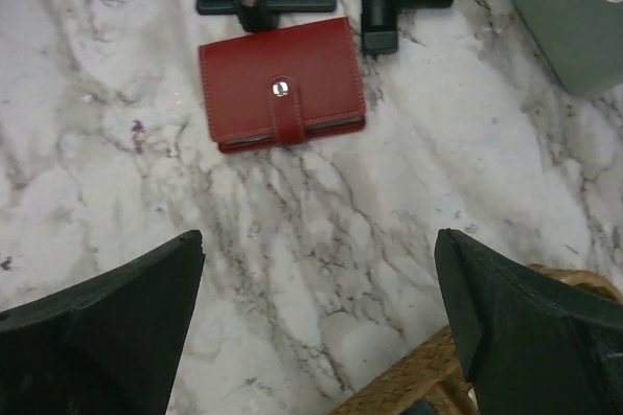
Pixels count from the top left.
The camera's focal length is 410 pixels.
(1) To put the card holder at column 283, row 87 at the wicker tray at column 430, row 374, which way in the frame must it move? Answer with up or down.
Solution: Down
(2) Which side should the gripper move toward to increase its distance from the card holder at column 283, row 87?
Solution: Right
(3) Sideways direction to move the gripper toward the wicker tray at column 430, row 374?
Solution: Right
